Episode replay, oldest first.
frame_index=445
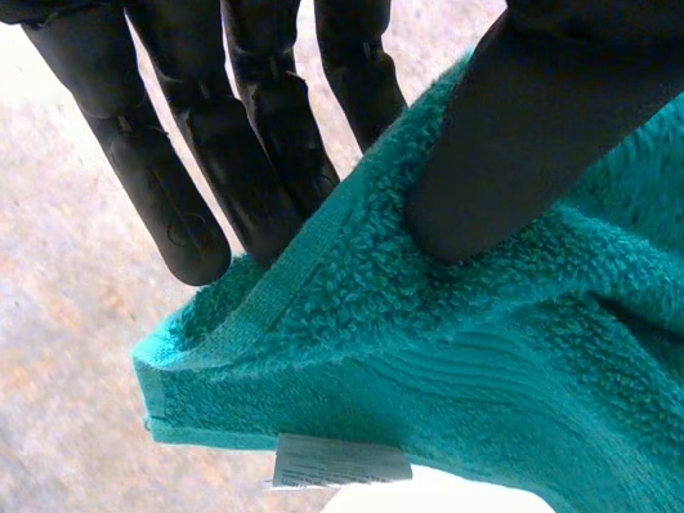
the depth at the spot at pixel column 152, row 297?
669 millimetres
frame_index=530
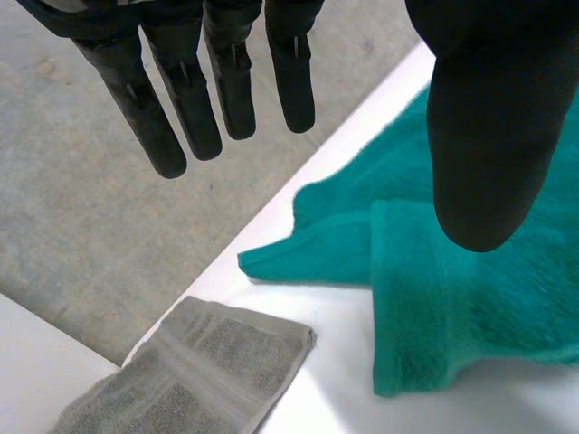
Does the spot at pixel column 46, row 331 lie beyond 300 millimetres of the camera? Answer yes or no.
yes
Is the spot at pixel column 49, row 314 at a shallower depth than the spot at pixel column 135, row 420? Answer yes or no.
no
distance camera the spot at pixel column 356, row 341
266 millimetres
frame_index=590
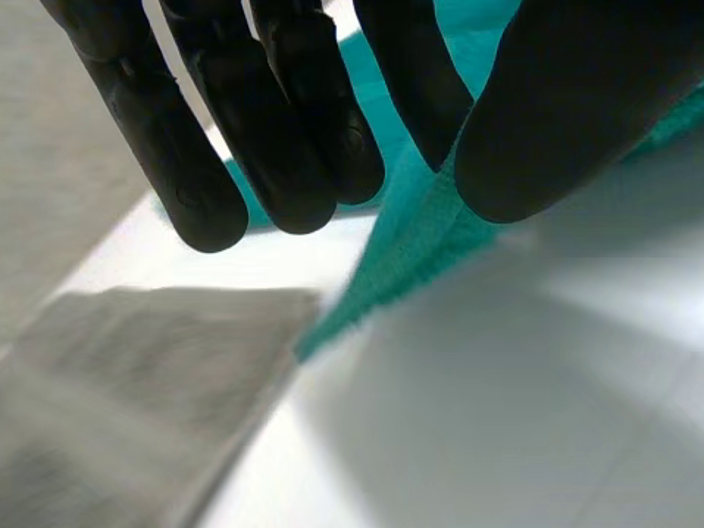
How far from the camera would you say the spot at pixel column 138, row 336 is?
315 millimetres
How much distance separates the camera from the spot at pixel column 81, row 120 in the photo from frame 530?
571 millimetres
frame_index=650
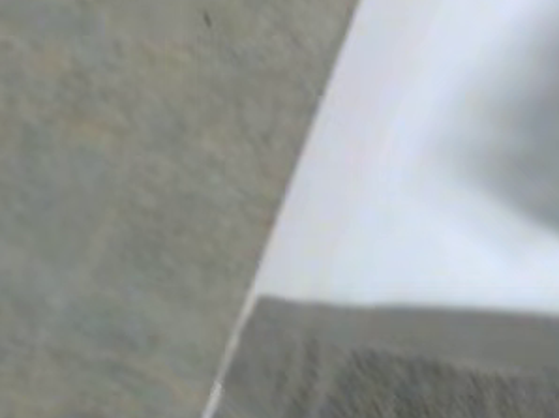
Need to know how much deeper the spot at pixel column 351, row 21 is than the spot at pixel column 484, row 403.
326 millimetres
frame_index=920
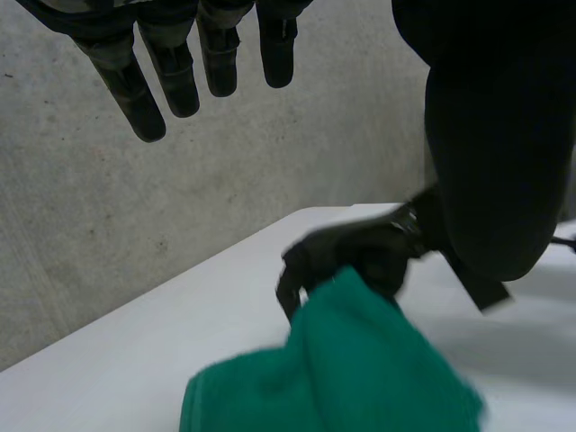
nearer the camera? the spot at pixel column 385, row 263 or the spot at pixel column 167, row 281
the spot at pixel column 385, row 263
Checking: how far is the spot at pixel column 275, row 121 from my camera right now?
962 millimetres
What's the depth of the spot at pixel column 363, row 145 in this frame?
1279 millimetres
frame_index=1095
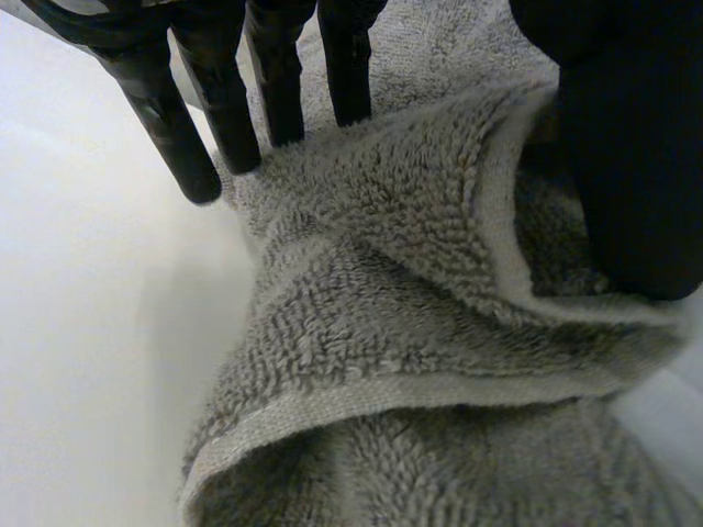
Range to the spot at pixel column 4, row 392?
217 millimetres
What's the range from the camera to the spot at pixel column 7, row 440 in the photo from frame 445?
600 millimetres
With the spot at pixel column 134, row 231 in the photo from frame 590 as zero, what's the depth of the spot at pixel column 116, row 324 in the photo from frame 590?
-174 millimetres
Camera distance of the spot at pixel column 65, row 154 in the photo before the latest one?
602 millimetres
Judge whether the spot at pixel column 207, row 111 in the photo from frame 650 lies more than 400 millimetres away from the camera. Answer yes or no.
yes
